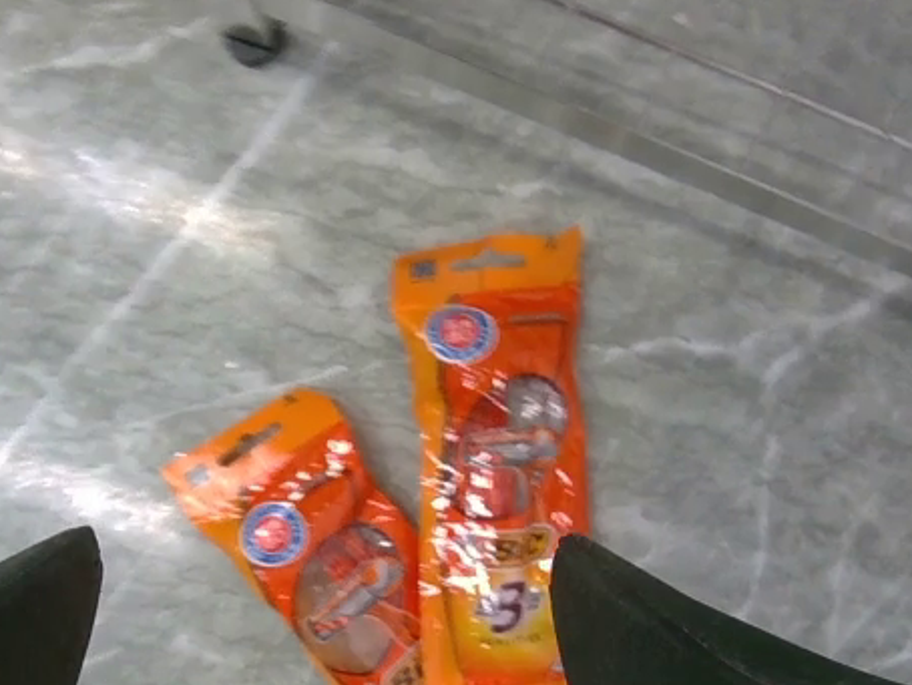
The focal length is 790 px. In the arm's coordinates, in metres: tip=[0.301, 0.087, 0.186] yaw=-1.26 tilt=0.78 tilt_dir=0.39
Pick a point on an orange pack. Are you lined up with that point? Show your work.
Orange pack: at (284, 495)
Spot straight below the gripper: (372, 456)
Error right in the picture ~ -0.033 m
Error up in the picture ~ -0.014 m
Picture right, in the arm's axes = (cos(yaw), sin(yaw)) = (cos(-1.26), sin(-1.26)) = (0.306, -0.952)
Picture up, in the arm's axes = (-sin(yaw), cos(yaw)) = (0.952, 0.306)
Move = error right * picture right + error up * picture up = -0.033 * (0.306, -0.952) + (-0.014) * (0.952, 0.306) = (-0.023, 0.027) m
Goal = tip + move = (0.301, 0.087) + (-0.023, 0.027) = (0.278, 0.114) m
Length of the move = sqrt((-0.023)**2 + 0.027**2) = 0.035 m
Lined up (within 0.02 m)? 0.035 >= 0.02, so no
